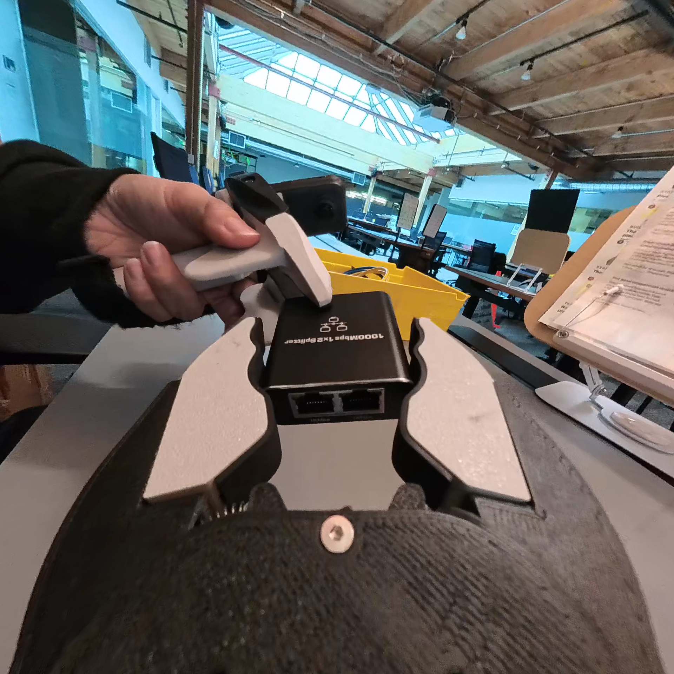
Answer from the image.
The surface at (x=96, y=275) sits 6.3 inches from the camera.
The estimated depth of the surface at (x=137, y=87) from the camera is 190.1 inches.
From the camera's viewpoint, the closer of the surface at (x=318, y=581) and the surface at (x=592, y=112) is the surface at (x=318, y=581).
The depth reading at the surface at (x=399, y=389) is 3.7 inches.
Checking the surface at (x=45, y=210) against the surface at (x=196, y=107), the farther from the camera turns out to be the surface at (x=196, y=107).
